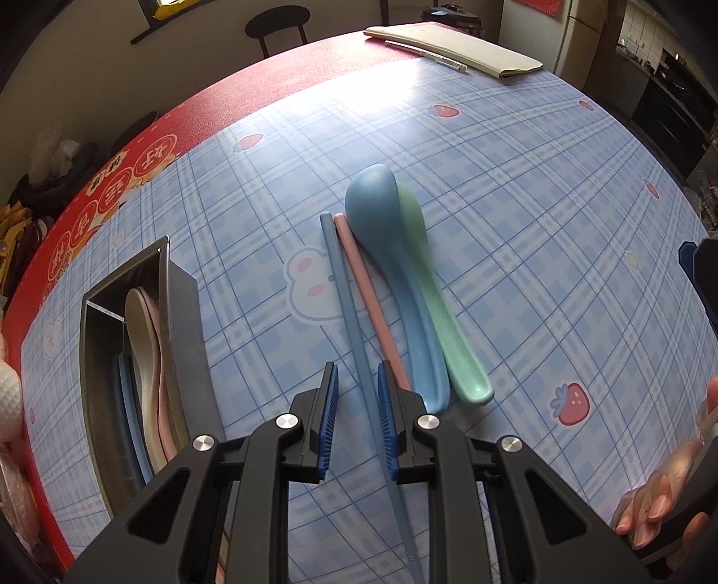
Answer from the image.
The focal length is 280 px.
> Assess if point 199,281 is at a larger distance from the camera than point 413,291. Return a boolean.
true
> Assess if point 399,382 is at a larger distance from the camera than point 455,214. Return a boolean.
false
> Assess if point 535,272 is at a larger distance from the camera than point 466,186. Return a boolean.
false
> Report the depth value at point 270,243. Tell me briefly.
I'd say 6.5 inches.
> Find the real distance, not the image one, between point 199,281 and point 399,382. Tell me briefly.
5.4 inches or so.
> Work out how far point 455,214 is from point 535,272. Tell me briefly.
Close to 2.4 inches.
